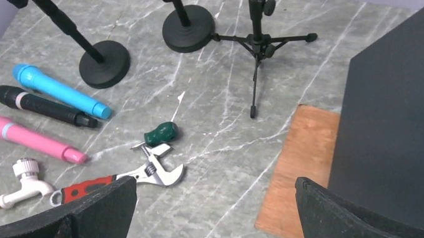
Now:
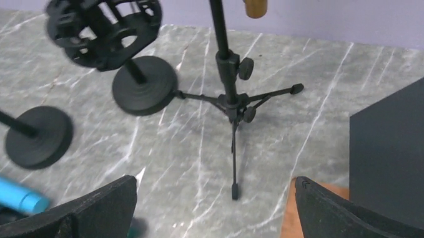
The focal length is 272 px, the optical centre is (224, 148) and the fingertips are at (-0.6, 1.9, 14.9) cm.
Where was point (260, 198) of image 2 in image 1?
[272, 118]
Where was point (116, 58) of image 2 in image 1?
out of view
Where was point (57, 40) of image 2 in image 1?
out of view
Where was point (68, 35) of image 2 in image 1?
out of view
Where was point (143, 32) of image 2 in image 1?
out of view
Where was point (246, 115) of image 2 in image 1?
[267, 51]
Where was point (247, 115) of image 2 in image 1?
[268, 51]
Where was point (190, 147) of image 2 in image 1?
[221, 78]
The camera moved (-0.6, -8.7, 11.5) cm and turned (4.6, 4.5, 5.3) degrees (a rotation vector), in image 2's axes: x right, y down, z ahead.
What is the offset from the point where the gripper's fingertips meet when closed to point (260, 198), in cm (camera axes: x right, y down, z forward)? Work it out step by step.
In image 1: (272, 118)
Lens distortion: small
With the camera's turn undone = (272, 118) rotated by (-4.6, -4.5, -5.3) degrees = (248, 137)
Parallax in y = 137 - 198 = -61 px
Pixels from centre = 137 - 148 = -11 px
Depth = (focal length * move down - pixels from centre * move ahead) / parallax = (272 * (-8.7) - (-11) * 11.5) / (-61) = (-2366.4 - (-126.5)) / (-61) = -2239.9 / (-61) = 36.7 cm
Right of the camera = (x - centre x) * depth / focal length = (260 - 224) * 36.7 / 272 = 4.9 cm
Down from the camera = (y - centre y) * depth / focal length = (198 - 148) * 36.7 / 272 = 6.7 cm
Offset = (right, down, depth) - fingertips = (4.9, 6.7, 36.7) - (-0.6, 1.9, 14.9) = (5.5, 4.8, 21.8) cm
Between the fingers? no
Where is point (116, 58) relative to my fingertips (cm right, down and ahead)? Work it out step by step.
In image 1: out of view, so can't triangulate
Depth: about 25.7 cm
Right of the camera = (x - centre x) * depth / focal length = (116 - 224) * 25.7 / 272 = -10.2 cm
Down from the camera = (y - centre y) * depth / focal length = (58 - 148) * 25.7 / 272 = -8.5 cm
Offset = (right, down, depth) - fingertips = (-10.2, -8.5, 25.7) - (-0.6, 1.9, 14.9) = (-9.6, -10.4, 10.8) cm
Between the fingers? no
